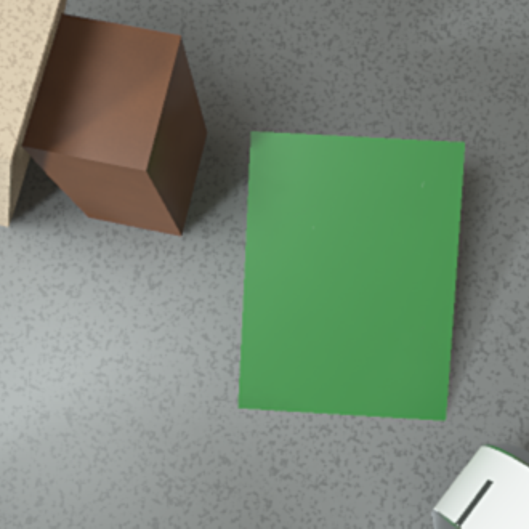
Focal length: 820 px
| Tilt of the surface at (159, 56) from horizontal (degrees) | 0 |
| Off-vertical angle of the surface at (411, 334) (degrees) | 71 |
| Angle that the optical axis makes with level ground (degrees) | 79 |
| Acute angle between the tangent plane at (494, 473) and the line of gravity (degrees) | 23 |
